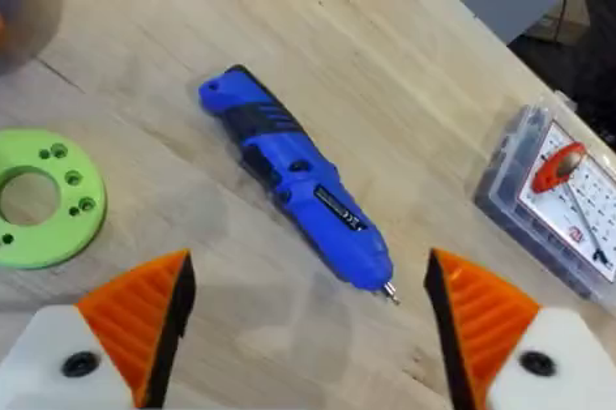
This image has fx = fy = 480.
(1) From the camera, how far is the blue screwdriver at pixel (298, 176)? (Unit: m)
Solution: 0.352 m, roughly.
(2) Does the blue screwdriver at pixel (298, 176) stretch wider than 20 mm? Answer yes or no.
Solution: yes
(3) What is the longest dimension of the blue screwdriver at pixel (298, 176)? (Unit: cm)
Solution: I'd put the blue screwdriver at pixel (298, 176) at 22.1 cm.
